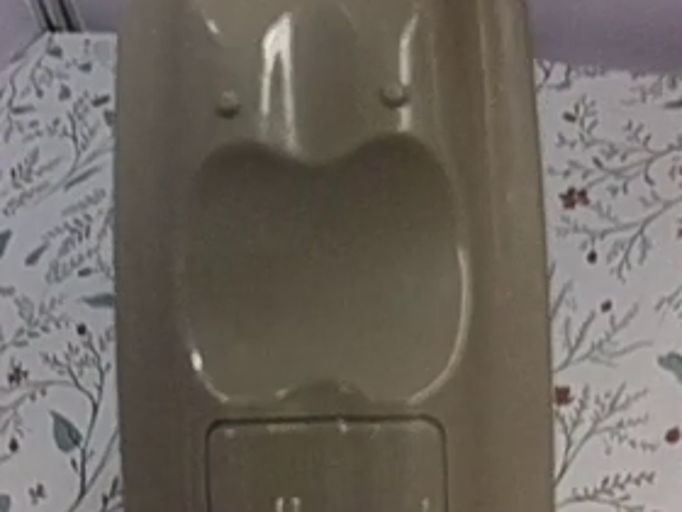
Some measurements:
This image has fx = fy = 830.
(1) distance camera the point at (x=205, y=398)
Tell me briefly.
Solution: Its depth is about 7.3 centimetres.
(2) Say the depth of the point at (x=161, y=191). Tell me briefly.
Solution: Roughly 7.9 centimetres.
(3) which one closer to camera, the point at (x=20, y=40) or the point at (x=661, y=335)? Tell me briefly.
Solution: The point at (x=661, y=335) is nearer.
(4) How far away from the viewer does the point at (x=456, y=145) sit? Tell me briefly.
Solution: I'd estimate 7.9 centimetres.
